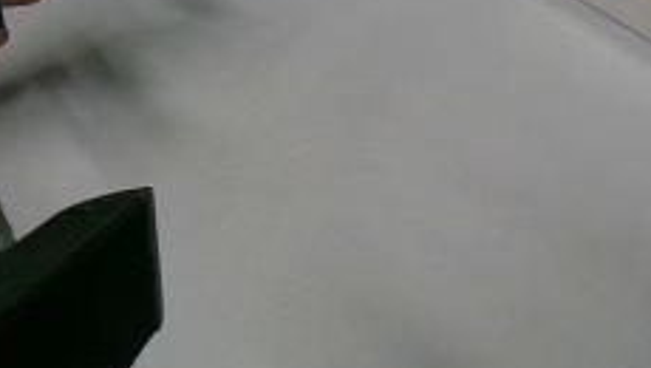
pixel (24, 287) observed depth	6.9 cm
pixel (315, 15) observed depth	34.7 cm
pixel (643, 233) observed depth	18.7 cm
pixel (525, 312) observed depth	18.7 cm
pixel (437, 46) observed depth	28.8 cm
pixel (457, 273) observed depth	20.5 cm
